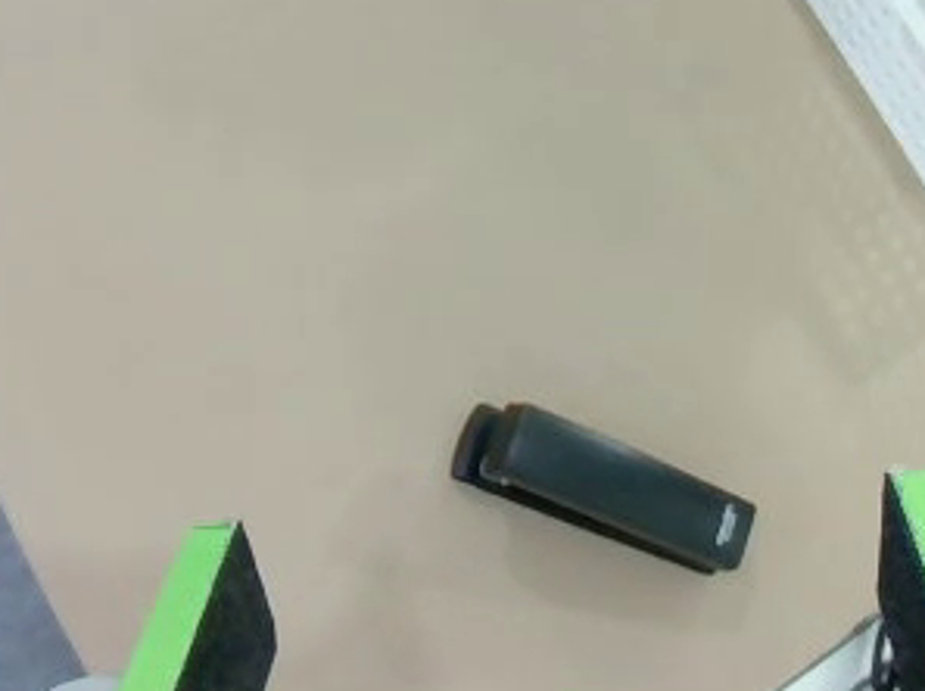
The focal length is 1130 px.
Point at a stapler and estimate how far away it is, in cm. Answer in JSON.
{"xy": [602, 493], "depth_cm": 41.1}
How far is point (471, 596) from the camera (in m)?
0.434
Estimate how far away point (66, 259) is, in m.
0.442
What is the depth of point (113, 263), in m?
0.446
